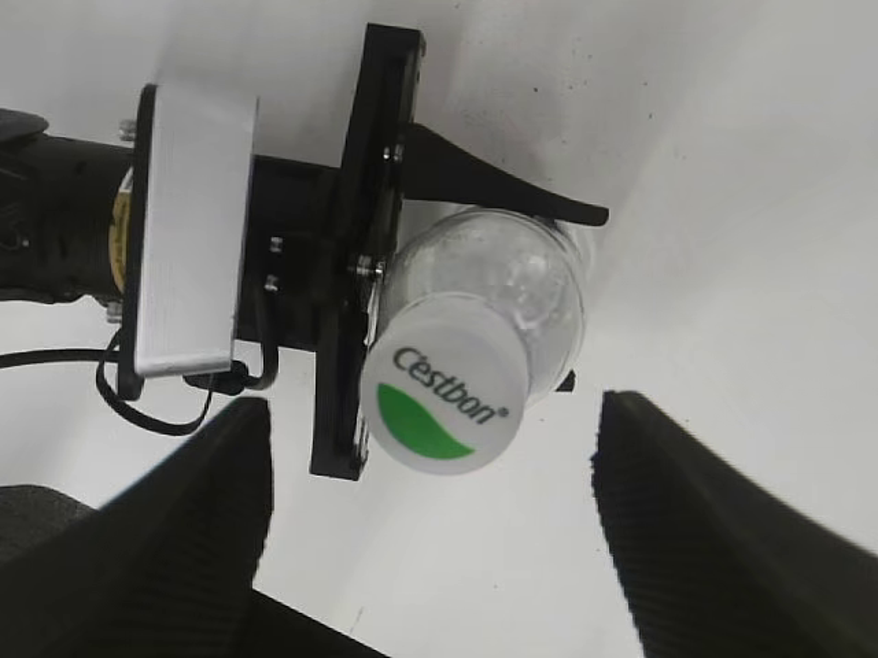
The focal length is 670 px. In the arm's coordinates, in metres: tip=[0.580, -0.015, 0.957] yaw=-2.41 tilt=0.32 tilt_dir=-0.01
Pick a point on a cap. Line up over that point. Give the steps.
Cap: at (442, 400)
Spot straight below the gripper: (441, 434)
Gap right in the picture: about 0.000 m
Gap up in the picture: about 0.006 m
Picture right, in the arm's axes = (cos(yaw), sin(yaw)) = (cos(-2.41), sin(-2.41)) = (-0.744, -0.668)
Picture up, in the arm's axes = (-sin(yaw), cos(yaw)) = (0.668, -0.744)
Move = gap right * picture right + gap up * picture up = 0.000 * (-0.744, -0.668) + 0.006 * (0.668, -0.744) = (0.004, -0.004) m
Goal = tip + move = (0.580, -0.015) + (0.004, -0.004) = (0.584, -0.019) m
Length of the move = sqrt(0.004^2 + (-0.004)^2) = 0.006 m
Lined up before moving (within 0.02 m)? 0.006 < 0.02, so yes
